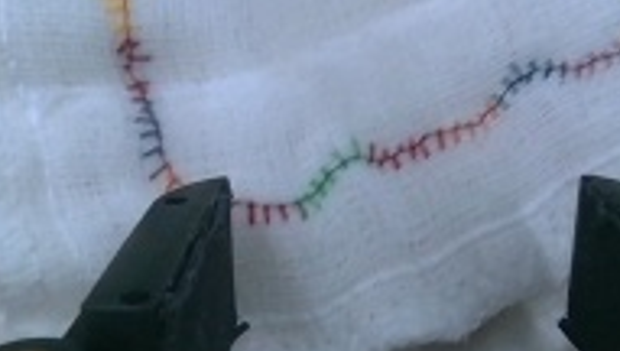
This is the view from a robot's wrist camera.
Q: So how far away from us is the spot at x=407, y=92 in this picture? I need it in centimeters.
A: 11.6 cm
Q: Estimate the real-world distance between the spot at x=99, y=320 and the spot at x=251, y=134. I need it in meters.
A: 0.056 m
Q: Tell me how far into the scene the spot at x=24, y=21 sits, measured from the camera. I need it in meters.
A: 0.119 m
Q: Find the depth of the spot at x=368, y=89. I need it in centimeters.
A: 11.7 cm
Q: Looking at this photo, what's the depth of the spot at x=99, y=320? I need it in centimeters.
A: 6.4 cm
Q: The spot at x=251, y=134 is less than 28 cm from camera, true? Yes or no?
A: Yes
